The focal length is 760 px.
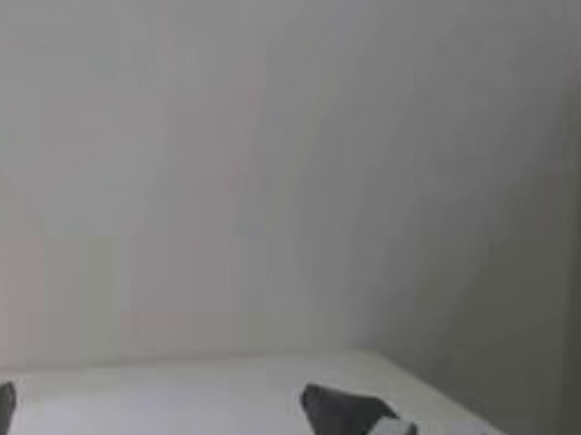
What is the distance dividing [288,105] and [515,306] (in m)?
0.328

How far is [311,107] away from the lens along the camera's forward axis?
77.0cm

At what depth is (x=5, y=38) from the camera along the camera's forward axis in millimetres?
664

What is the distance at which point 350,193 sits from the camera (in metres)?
0.793

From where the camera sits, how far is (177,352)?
2.452ft

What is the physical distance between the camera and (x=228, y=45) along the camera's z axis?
2.414ft

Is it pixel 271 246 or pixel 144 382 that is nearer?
pixel 144 382

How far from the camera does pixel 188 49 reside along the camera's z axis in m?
0.724

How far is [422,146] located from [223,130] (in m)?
0.208

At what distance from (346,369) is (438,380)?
0.149 m

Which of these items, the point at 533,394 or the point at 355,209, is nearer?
the point at 355,209

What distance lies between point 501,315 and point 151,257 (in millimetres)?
380

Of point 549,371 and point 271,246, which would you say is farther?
point 549,371

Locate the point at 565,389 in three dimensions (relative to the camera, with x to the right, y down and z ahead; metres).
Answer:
(0.288, 0.187, 0.897)

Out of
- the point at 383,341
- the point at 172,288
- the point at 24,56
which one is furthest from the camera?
the point at 383,341

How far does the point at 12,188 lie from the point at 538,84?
1.792 feet

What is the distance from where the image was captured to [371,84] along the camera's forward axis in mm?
789

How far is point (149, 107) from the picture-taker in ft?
2.350

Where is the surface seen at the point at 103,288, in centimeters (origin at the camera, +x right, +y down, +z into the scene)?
(-18.2, 6.9, 71.8)

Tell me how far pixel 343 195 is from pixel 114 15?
0.947 feet

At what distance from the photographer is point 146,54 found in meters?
0.710

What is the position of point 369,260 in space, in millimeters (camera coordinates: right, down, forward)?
(75, 44, 807)

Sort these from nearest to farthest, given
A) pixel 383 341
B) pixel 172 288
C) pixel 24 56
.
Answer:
pixel 24 56 < pixel 172 288 < pixel 383 341
